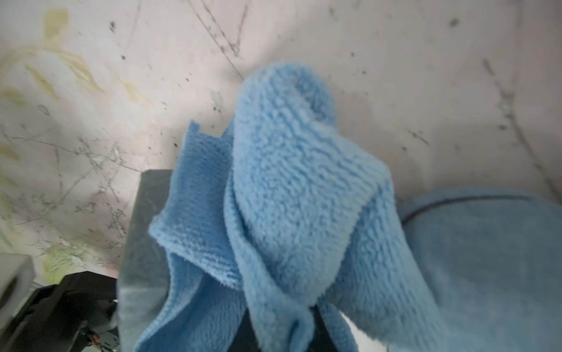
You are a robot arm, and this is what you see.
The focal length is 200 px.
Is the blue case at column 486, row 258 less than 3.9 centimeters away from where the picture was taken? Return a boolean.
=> false
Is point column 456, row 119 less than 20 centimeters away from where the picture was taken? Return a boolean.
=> true
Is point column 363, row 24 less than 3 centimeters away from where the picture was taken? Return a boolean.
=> false
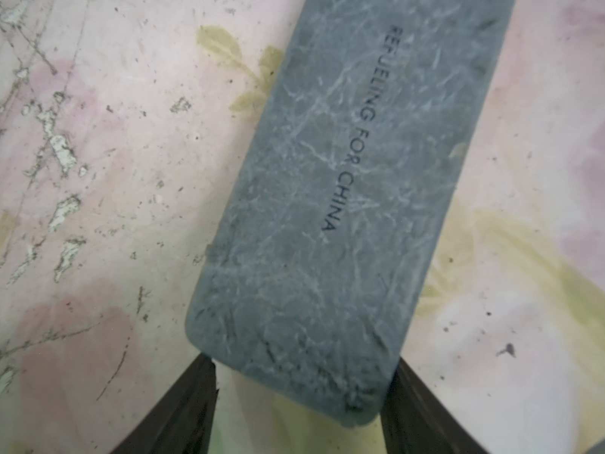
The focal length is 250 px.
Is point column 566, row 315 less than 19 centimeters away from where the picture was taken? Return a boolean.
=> true
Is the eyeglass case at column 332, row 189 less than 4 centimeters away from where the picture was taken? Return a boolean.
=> false
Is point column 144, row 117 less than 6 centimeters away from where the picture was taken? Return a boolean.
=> false
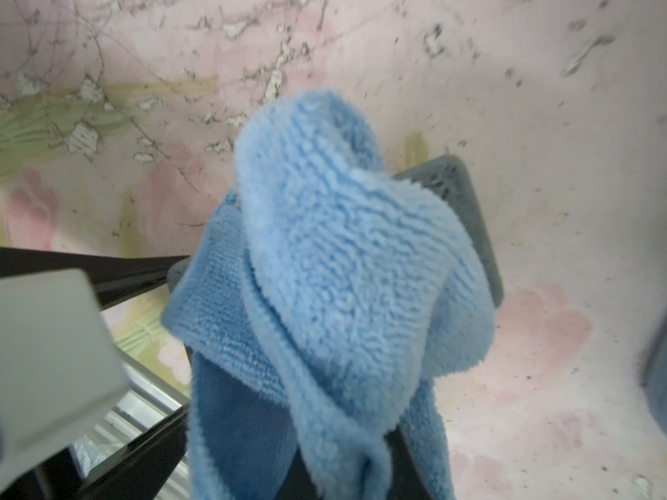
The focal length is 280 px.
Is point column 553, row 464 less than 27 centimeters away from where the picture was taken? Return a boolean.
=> true
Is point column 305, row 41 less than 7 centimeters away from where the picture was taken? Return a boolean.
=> false
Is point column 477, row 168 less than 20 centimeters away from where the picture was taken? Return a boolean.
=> true
